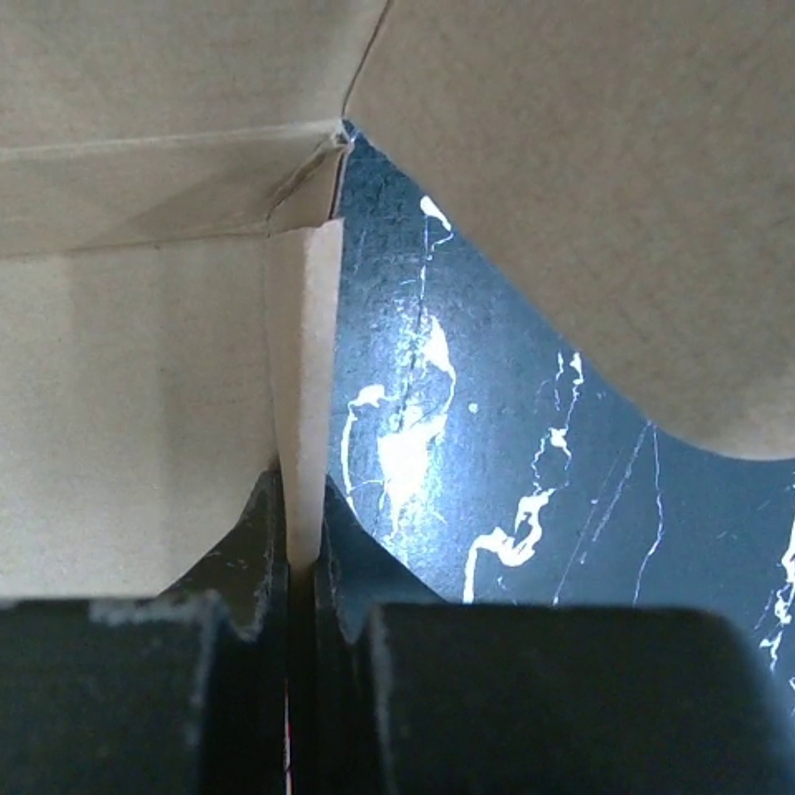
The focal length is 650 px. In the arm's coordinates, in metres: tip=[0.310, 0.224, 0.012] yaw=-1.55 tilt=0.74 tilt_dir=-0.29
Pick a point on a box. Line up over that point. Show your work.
Box: at (57, 239)
Where the gripper would land: (295, 483)
Error right in the picture ~ -0.048 m
Error up in the picture ~ 0.055 m
Picture right, in the arm's axes = (cos(yaw), sin(yaw)) = (cos(-1.55), sin(-1.55)) = (0.021, -1.000)
Picture up, in the arm's axes = (-sin(yaw), cos(yaw)) = (1.000, 0.021)
Move = error right * picture right + error up * picture up = -0.048 * (0.021, -1.000) + 0.055 * (1.000, 0.021) = (0.054, 0.049) m
Goal = tip + move = (0.310, 0.224) + (0.054, 0.049) = (0.364, 0.273) m
Distance to move = sqrt(0.054**2 + 0.049**2) = 0.073 m
Lined up before moving (within 0.02 m)? 0.073 >= 0.02, so no
